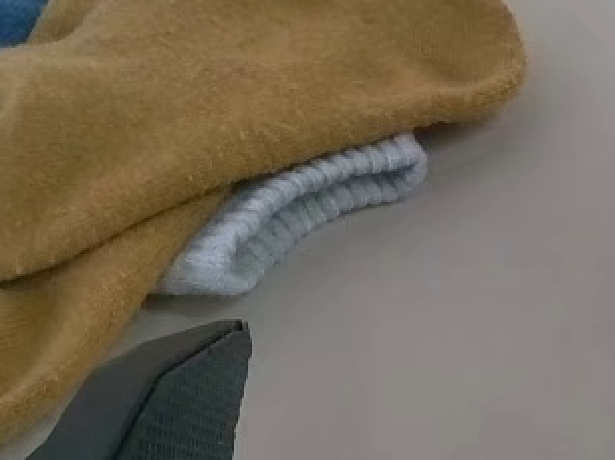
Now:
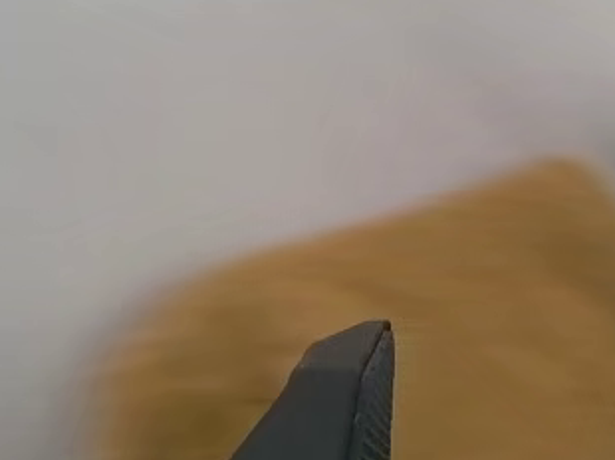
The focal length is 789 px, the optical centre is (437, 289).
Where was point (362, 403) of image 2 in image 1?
on the gripper
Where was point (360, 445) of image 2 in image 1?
on the gripper
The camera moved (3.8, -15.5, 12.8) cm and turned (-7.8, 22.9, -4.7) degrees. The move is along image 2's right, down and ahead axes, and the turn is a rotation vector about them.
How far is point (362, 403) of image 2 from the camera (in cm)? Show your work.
Match in image 1: it moves with the camera, so can't triangulate
Depth by eye ≈ 7.4 cm
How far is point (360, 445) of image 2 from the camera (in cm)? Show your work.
Match in image 1: it moves with the camera, so can't triangulate
Depth by eye ≈ 7.0 cm
